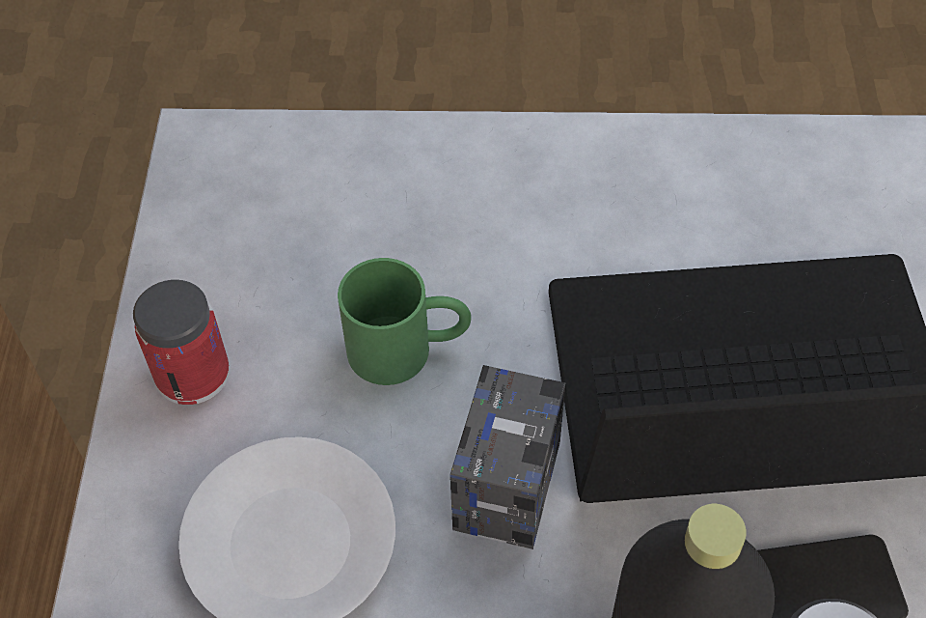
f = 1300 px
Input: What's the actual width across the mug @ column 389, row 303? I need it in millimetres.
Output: About 86 mm, judging by the image.
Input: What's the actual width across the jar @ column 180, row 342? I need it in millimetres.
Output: About 61 mm, judging by the image.
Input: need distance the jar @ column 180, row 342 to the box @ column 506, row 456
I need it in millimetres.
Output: Straight line: 273 mm.
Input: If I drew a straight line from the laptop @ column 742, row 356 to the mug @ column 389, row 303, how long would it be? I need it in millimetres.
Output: I'd say 303 mm.
